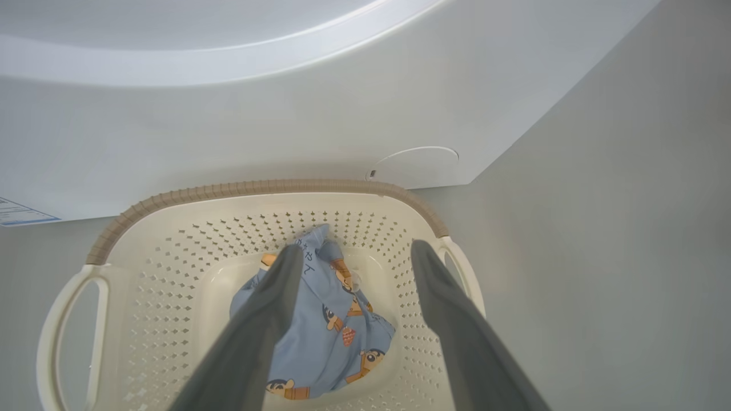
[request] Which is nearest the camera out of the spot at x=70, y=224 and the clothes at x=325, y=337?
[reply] the clothes at x=325, y=337
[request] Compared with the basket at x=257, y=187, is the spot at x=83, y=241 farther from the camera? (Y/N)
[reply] Y
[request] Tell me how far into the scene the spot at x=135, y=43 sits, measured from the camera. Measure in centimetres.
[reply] 15.2 centimetres
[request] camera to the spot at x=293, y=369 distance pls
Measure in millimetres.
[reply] 265 millimetres
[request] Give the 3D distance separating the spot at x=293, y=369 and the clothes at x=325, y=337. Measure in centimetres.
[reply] 4.2 centimetres
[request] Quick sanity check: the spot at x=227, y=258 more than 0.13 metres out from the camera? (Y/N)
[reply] Y
